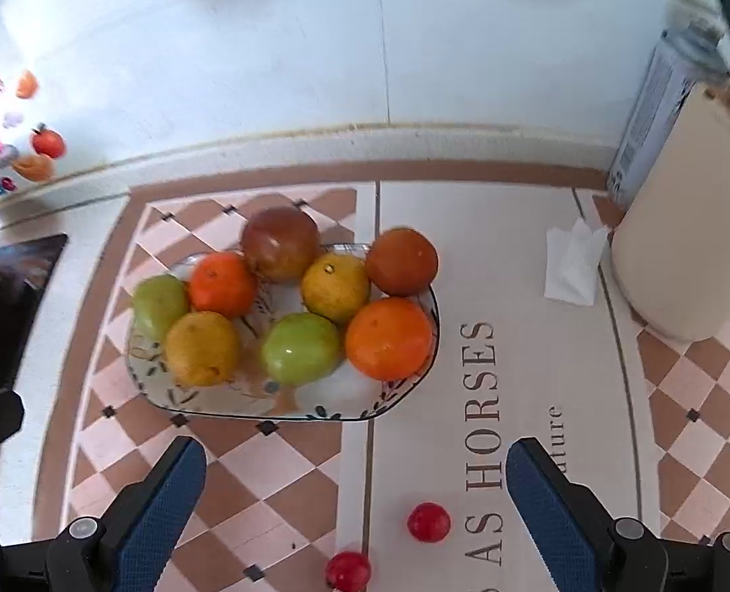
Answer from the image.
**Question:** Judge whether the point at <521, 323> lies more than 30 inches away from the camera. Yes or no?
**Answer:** No.

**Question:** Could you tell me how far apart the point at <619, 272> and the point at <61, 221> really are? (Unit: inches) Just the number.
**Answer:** 28.6

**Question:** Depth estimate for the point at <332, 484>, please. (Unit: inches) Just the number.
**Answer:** 11.7

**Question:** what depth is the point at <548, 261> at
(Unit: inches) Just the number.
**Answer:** 14.7

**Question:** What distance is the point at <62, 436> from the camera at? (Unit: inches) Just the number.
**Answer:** 12.9

